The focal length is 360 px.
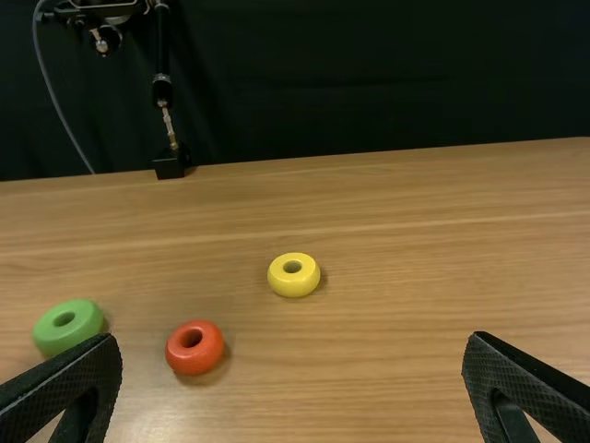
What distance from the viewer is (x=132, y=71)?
642 millimetres

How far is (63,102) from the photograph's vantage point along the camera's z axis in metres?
0.678

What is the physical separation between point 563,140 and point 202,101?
624 mm

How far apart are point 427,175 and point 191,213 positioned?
0.334m

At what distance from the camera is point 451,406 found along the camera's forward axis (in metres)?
0.229

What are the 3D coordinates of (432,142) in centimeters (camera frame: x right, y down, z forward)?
(27.8, -15.6, 69.0)

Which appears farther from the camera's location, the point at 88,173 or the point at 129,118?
the point at 88,173

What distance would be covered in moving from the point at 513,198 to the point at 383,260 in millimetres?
207

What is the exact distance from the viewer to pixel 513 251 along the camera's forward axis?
0.352m

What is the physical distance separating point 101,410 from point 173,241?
35.6 centimetres

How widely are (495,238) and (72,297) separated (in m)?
0.440

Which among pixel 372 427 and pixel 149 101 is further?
pixel 149 101

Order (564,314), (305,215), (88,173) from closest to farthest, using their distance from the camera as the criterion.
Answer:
(564,314) < (305,215) < (88,173)

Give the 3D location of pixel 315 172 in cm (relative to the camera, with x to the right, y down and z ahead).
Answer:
(4.1, -7.9, 55.5)

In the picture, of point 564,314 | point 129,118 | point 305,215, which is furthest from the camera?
point 129,118

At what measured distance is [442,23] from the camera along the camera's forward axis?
23.03 inches

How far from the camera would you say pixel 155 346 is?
0.968 feet

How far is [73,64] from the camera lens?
0.640m

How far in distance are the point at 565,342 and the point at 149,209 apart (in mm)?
483

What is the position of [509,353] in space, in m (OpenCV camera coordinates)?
(0.047, 0.028, 0.076)

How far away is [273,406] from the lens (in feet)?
0.792

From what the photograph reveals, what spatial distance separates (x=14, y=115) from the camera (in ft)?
2.280
